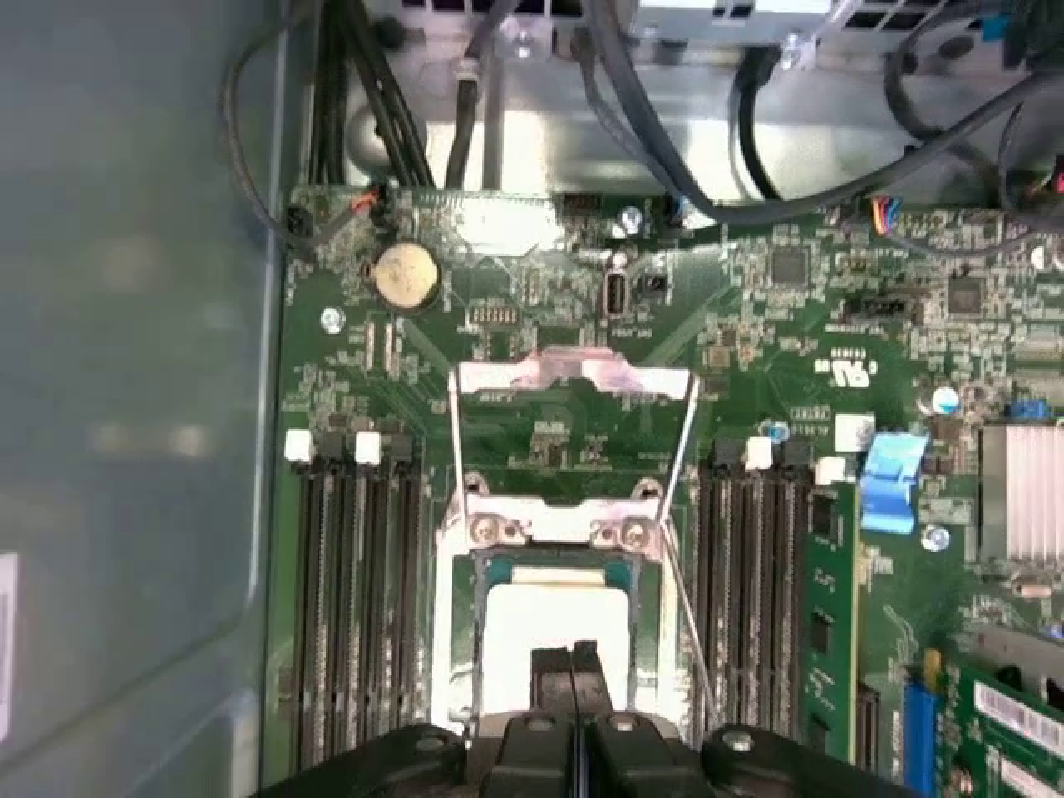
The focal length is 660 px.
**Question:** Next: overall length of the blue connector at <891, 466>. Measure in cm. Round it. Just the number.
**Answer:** 3

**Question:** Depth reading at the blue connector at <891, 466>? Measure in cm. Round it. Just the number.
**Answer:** 21

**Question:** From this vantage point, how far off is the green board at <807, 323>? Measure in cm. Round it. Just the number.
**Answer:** 21

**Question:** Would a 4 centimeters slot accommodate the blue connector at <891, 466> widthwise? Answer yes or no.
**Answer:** Yes

